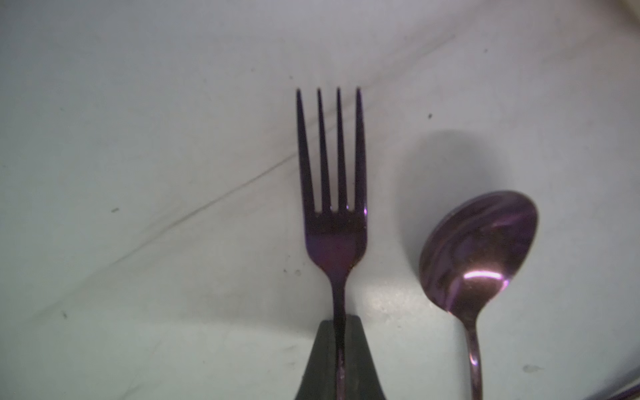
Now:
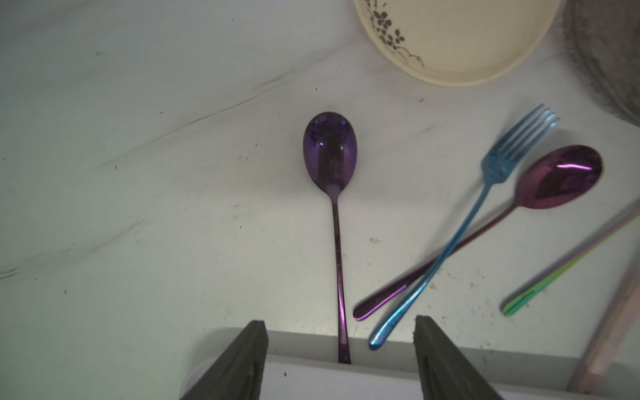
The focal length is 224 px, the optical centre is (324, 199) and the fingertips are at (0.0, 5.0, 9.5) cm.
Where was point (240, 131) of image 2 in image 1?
[279, 224]
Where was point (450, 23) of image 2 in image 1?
out of view
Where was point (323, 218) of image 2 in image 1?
[447, 348]
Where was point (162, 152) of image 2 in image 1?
[141, 280]
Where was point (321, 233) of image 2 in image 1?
[443, 368]
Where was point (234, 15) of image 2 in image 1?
out of view
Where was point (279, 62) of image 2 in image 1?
[347, 66]
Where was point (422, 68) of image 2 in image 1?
out of view
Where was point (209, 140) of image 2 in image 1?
[222, 249]
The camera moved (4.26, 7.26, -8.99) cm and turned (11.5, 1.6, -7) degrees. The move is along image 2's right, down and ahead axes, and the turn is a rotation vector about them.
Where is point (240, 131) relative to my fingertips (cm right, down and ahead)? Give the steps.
In image 1: (279, 224)
Lens distortion: small
Corrected for the turn = (279, 224) rotated by (-11.5, -1.6, 7) degrees = (265, 265)
Shift in y = 265 - 131 = 134 px
Pixels from centre = 265 - 199 = 66 px
Depth = (focal length * move down - pixels from centre * move ahead) / shift = (224 * 7.26 - 66 * (-8.99)) / 134 = (1626.24 - (-593.34)) / 134 = 2219.58 / 134 = 16.6 cm
Right of the camera ≈ -6.2 cm
Down from the camera ≈ -4.7 cm
Offset = (right, down, depth) - fingertips = (-6.2, -4.7, 16.6) - (0.0, 5.0, 9.5) = (-6.2, -9.7, 7.1) cm
If I closed now, would that point be between the fingertips? no
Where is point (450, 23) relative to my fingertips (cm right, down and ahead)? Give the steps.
In image 1: out of view, so can't triangulate
Depth by eye ≈ 16.4 cm
Right of the camera ≈ 9.2 cm
Down from the camera ≈ -12.1 cm
Offset = (right, down, depth) - fingertips = (9.2, -12.1, 16.4) - (0.0, 5.0, 9.5) = (9.2, -17.1, 6.9) cm
If I closed now, would that point be between the fingertips? no
